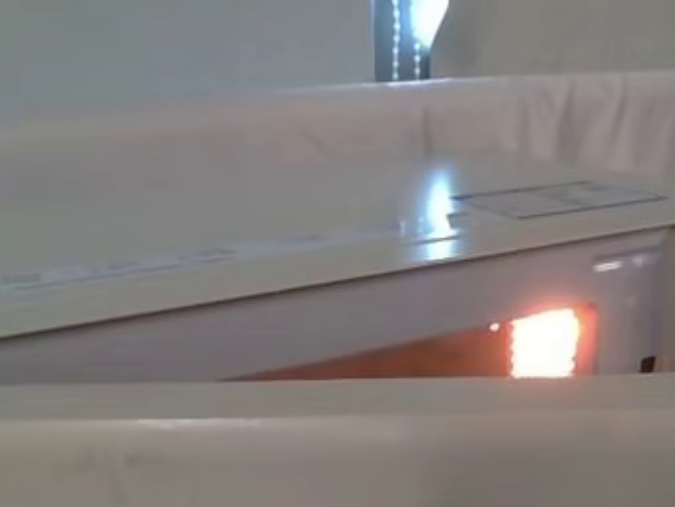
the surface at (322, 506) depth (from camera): 170 mm
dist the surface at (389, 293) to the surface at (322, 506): 113 mm
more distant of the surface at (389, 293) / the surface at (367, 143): the surface at (367, 143)
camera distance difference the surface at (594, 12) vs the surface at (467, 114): 276 mm
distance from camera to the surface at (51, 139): 514 mm
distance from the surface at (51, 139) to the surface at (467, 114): 312 mm
